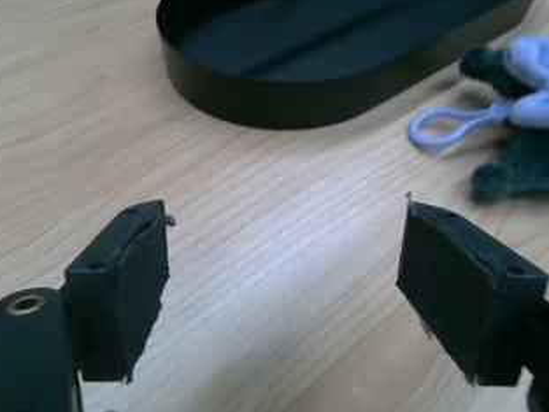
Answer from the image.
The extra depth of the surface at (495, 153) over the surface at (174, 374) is 7.2 cm.
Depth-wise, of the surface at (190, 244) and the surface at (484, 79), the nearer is the surface at (190, 244).
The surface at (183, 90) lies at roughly 21.4 cm from the camera.
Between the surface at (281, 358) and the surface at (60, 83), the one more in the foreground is the surface at (281, 358).
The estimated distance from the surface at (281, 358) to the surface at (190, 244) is 5.9 cm.
